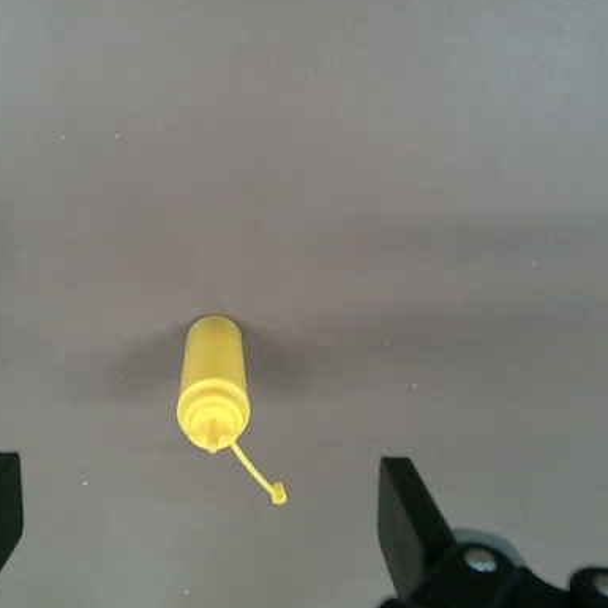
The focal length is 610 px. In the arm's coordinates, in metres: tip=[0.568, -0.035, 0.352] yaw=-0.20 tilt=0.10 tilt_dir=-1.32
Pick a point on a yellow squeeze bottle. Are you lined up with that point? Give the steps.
Yellow squeeze bottle: at (215, 409)
Where the gripper would land: (210, 234)
Offset right in the image ≈ 0.002 m
Offset up in the image ≈ -0.085 m
Image right, in the arm's axes = (cos(yaw), sin(yaw)) = (cos(-0.20), sin(-0.20)) = (0.980, -0.199)
Image up, in the arm's axes = (-sin(yaw), cos(yaw)) = (0.199, 0.980)
Move = offset right * image right + offset up * image up = 0.002 * (0.980, -0.199) + (-0.085) * (0.199, 0.980) = (-0.015, -0.084) m
Target = tip + move = (0.568, -0.035) + (-0.015, -0.084) = (0.553, -0.119) m
Length of the move = sqrt((-0.015)^2 + (-0.084)^2) = 0.085 m
Lined up (within 0.02 m)? 0.085 >= 0.02, so no
